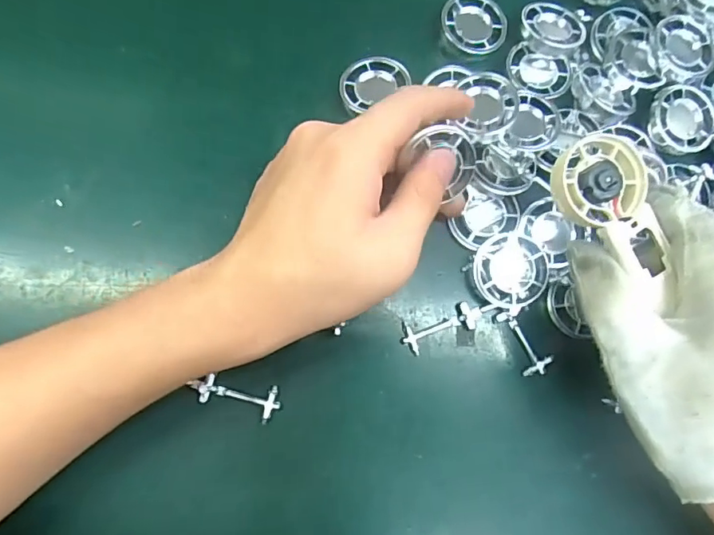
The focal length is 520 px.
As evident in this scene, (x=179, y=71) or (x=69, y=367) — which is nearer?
(x=69, y=367)

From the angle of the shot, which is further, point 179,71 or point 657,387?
point 179,71

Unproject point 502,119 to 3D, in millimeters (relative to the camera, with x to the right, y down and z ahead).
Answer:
(77, -78, 270)

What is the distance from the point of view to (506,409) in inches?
10.67

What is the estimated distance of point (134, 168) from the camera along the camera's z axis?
279 millimetres

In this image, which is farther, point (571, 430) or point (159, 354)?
point (571, 430)

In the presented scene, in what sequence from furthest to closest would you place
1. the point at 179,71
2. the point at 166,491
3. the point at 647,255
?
the point at 179,71 > the point at 166,491 > the point at 647,255

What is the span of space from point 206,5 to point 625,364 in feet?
0.969

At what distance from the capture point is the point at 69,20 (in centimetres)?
29.9

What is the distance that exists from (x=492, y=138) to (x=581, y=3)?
0.379ft

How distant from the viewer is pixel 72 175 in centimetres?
27.9

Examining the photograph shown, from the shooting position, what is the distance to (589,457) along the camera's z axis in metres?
0.269

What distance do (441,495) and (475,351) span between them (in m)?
0.075

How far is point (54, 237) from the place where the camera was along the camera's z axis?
0.272 m

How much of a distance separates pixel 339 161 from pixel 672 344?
5.83 inches

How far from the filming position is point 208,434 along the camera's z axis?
10.21 inches

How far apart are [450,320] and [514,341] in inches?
1.45

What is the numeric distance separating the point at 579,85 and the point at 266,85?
175mm

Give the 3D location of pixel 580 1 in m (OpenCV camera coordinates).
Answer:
(0.135, -0.161, 0.306)

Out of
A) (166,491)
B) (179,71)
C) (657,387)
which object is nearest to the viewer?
(657,387)

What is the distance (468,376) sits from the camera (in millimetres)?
272

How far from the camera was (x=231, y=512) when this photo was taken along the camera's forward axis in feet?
0.852

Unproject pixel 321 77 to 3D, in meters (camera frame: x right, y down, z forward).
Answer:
(-0.019, -0.106, 0.289)
